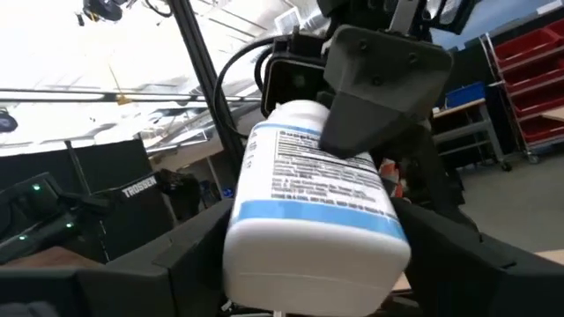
Operator: From this vantage point, how far off is the white bottle at pixel x=315, y=254? Roughly is fine. Say it as you would aloud.
Robot: seven centimetres
